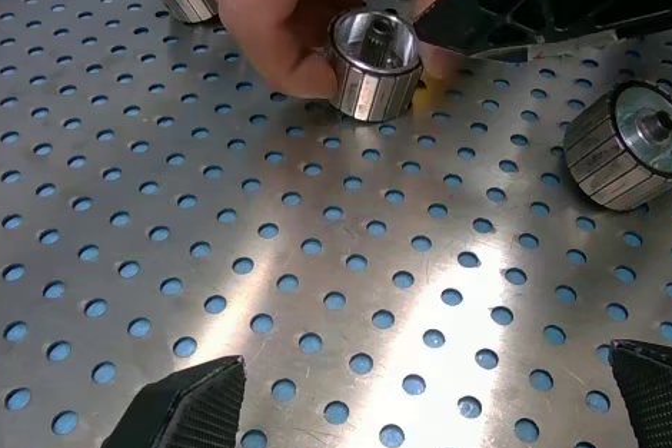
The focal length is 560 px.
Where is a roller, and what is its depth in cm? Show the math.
Pixel: (375, 65)
Edge pixels: (370, 11), (379, 122)
Span in the image = sqrt((379 - 370)**2 + (122 - 11)**2) = 111 px
Physical span ~ 3.9 cm
Depth = focal length * physical span / span in the image = 560 * 3.9 / 111 = 19.7 cm
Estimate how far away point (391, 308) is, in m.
0.171
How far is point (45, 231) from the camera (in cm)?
18.5
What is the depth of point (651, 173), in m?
0.174
